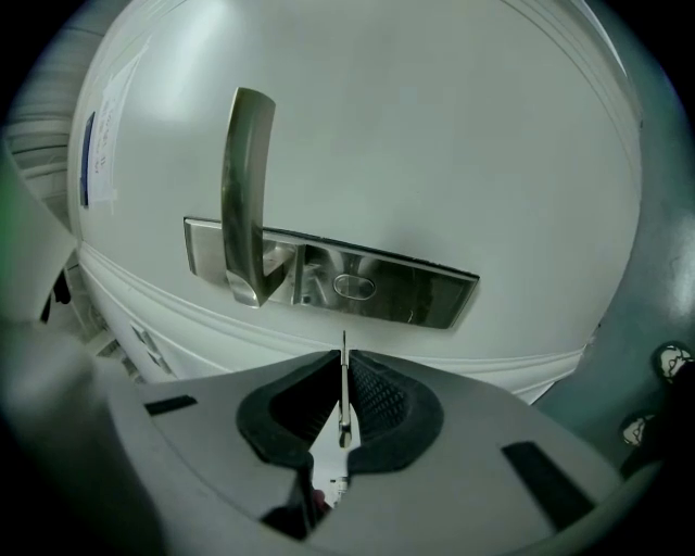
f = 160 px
Input: From the camera, how far is the brushed-metal lock plate at (419, 293) (centimeters)?
Output: around 14.5 centimeters
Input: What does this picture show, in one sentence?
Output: It shows a gripper holding a thin metal key-like object close to a white door with a metal lever handle and lock plate.
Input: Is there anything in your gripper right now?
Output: Yes, a thin metal object that looks like a key is held between the jaws.
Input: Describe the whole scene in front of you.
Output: A white door with a curved metal lever handle on a long, shiny metal plate fills most of the view, seen at an odd angle through a wide fisheye lens. Gripper jaws with dark, textured pads point toward it from the bottom, with a thin metal key-like piece between them. A grey-green floor shows on the right, with part of someone's patterned shoes at the edge, and a sheet of paper is stuck to the door on the left.
